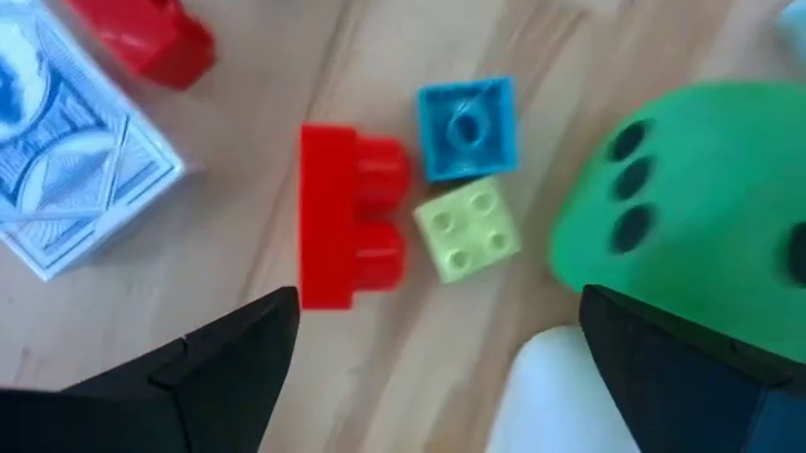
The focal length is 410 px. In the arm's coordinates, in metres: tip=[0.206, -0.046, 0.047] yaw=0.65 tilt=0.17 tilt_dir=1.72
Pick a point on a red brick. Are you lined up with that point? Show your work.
Red brick: pixel (346, 234)
Where the gripper would land: (418, 247)
Gap right in the picture ~ -0.027 m
Gap up in the picture ~ 0.012 m
Picture right, in the arm's axes = (cos(yaw), sin(yaw)) = (cos(0.65), sin(0.65)) = (0.796, 0.605)
Picture up, in the arm's axes = (-sin(yaw), cos(yaw)) = (-0.605, 0.796)
Move = gap right * picture right + gap up * picture up = -0.027 * (0.796, 0.605) + 0.012 * (-0.605, 0.796) = (-0.029, -0.007) m
New position = tip + move = (0.206, -0.046) + (-0.029, -0.007) = (0.177, -0.053) m
Length of the move = sqrt((-0.029)**2 + (-0.007)**2) = 0.030 m
Lined up (within 0.02 m)? 0.030 >= 0.02, so no
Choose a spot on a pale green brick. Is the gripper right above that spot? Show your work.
Pale green brick: pixel (467, 230)
Where the gripper would land: (418, 247)
Gap right in the picture ~ 0.016 m
Gap up in the picture ~ 0.011 m
Picture right, in the arm's axes = (cos(yaw), sin(yaw)) = (cos(0.65), sin(0.65)) = (0.796, 0.605)
Picture up, in the arm's axes = (-sin(yaw), cos(yaw)) = (-0.605, 0.796)
Move = gap right * picture right + gap up * picture up = 0.016 * (0.796, 0.605) + 0.011 * (-0.605, 0.796) = (0.006, 0.018) m
New position = tip + move = (0.206, -0.046) + (0.006, 0.018) = (0.212, -0.028) m
Length of the move = sqrt(0.006**2 + 0.018**2) = 0.019 m
Lined up (within 0.02 m)? 0.019 < 0.02, so yes
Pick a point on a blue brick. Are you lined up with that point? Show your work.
Blue brick: pixel (466, 127)
Where the gripper would land: (418, 247)
Gap right in the picture ~ 0.015 m
Gap up in the picture ~ 0.048 m
Picture right, in the arm's axes = (cos(yaw), sin(yaw)) = (cos(0.65), sin(0.65)) = (0.796, 0.605)
Picture up, in the arm's axes = (-sin(yaw), cos(yaw)) = (-0.605, 0.796)
Move = gap right * picture right + gap up * picture up = 0.015 * (0.796, 0.605) + 0.048 * (-0.605, 0.796) = (-0.017, 0.047) m
New position = tip + move = (0.206, -0.046) + (-0.017, 0.047) = (0.189, 0.001) m
Length of the move = sqrt((-0.017)**2 + 0.047**2) = 0.050 m
Lined up (within 0.02 m)? 0.050 >= 0.02, so no
